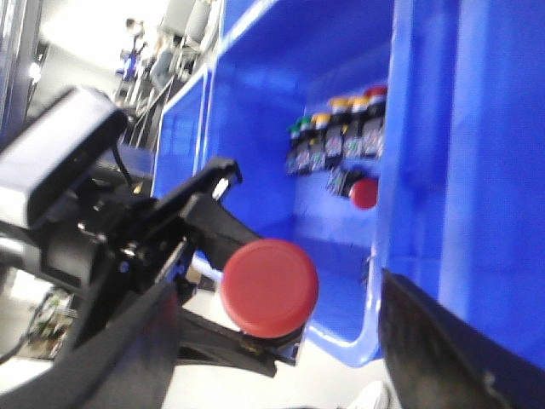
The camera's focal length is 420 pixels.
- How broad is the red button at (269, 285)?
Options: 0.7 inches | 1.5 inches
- 1.5 inches
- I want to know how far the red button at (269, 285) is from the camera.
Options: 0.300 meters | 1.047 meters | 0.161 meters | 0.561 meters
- 0.161 meters
